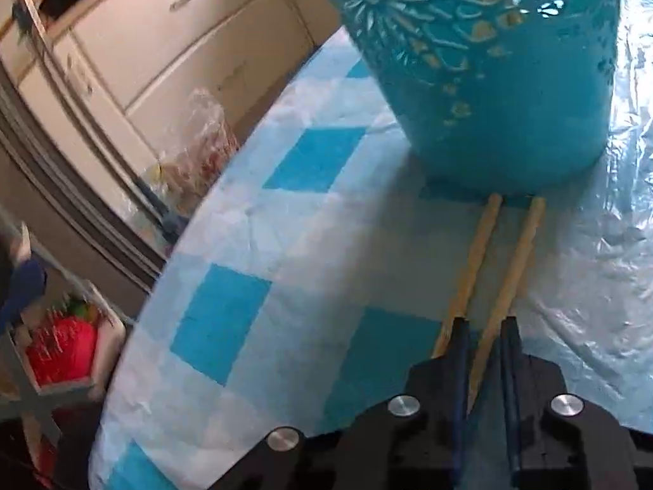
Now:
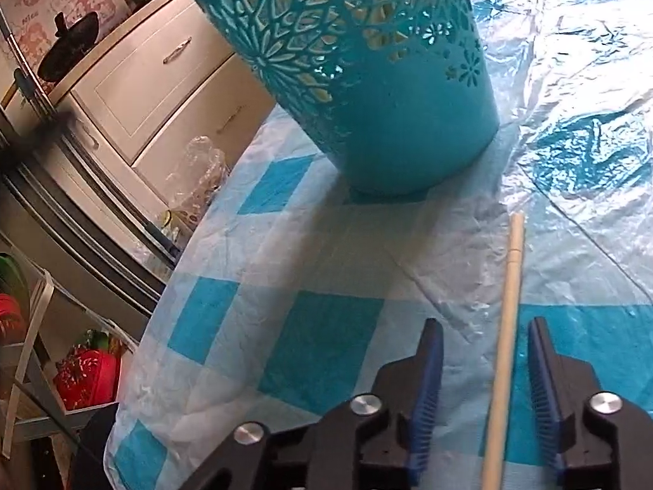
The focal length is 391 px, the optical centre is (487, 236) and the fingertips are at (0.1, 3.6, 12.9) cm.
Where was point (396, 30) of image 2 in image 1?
[573, 0]
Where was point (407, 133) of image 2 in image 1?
[540, 127]
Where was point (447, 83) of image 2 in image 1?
[596, 77]
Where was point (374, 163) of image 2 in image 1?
[487, 153]
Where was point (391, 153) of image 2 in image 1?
[512, 148]
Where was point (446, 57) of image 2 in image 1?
[603, 46]
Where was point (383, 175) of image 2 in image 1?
[492, 170]
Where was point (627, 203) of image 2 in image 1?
out of view
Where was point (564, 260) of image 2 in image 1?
out of view
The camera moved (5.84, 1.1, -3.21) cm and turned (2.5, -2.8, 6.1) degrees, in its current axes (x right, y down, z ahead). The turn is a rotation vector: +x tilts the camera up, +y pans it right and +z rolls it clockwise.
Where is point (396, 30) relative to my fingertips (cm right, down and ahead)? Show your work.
Match in image 1: (573, 0)
Lens distortion: too large to triangulate
Depth by eye ≈ 13.5 cm
Right of the camera ≈ -3.6 cm
Down from the camera ≈ -8.1 cm
From the fingertips = (right, down, depth) - fingertips = (-3.6, -8.1, 13.5) - (0.1, 3.6, 12.9) = (-3.7, -11.7, 0.6) cm
Between the fingers? no
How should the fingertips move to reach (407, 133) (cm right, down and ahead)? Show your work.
Match in image 1: (540, 127)
Lens distortion: small
Without the rotation = (540, 127) rotated by (-2.5, 2.8, -6.1) degrees = (548, 138)
Disparity in x = 548 - 407 = 141 px
Pixels from centre = 548 - 487 = 61 px
Depth = (focal length · move right - pixels from centre · move ahead) / disparity = (391 · 5.84 - 61 · (-3.21)) / 141 = (2283.44 - (-195.81)) / 141 = 2479.25 / 141 = 17.6 cm
Right of the camera ≈ -3.7 cm
Down from the camera ≈ -4.8 cm
From the fingertips = (right, down, depth) - fingertips = (-3.7, -4.8, 17.6) - (0.1, 3.6, 12.9) = (-3.8, -8.4, 4.7) cm
Between the fingers? no
